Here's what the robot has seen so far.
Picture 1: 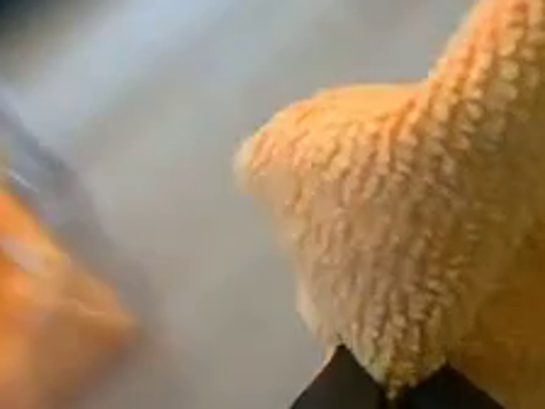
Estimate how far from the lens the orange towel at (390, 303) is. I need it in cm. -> 9.7 cm from the camera.
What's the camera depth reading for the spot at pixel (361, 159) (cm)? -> Around 9.7 cm.
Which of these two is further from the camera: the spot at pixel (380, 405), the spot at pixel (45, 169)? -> the spot at pixel (45, 169)
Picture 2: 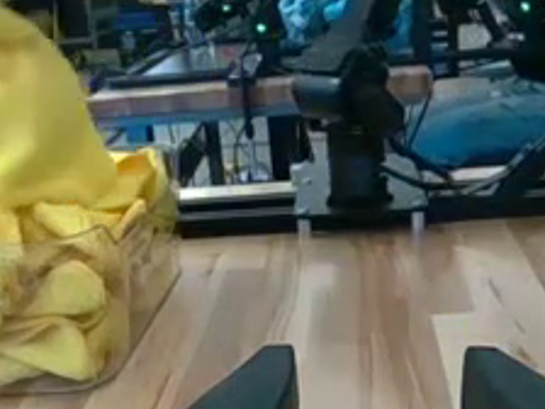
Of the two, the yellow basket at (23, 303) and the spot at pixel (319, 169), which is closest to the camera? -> The yellow basket at (23, 303) is in front.
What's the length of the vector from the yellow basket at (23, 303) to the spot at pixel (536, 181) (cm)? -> 48.2 cm
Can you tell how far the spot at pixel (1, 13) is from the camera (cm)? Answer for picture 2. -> Looks like 50.6 cm.
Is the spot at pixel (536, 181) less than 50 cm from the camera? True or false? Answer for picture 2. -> false
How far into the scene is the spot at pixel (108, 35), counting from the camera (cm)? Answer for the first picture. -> The camera is 41.5 cm from the spot at pixel (108, 35).
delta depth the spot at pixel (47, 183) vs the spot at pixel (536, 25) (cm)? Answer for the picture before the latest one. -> By about 29.4 cm.
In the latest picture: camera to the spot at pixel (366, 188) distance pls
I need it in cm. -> Somewhere near 74.6 cm.
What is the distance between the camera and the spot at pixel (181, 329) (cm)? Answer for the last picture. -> It's 58.0 cm away.
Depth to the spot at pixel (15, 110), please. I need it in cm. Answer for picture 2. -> I'd estimate 50.4 cm.
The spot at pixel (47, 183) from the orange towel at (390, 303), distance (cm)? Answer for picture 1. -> My estimate is 31.5 cm.
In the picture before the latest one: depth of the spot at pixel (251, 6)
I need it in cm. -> Approximately 40.7 cm.
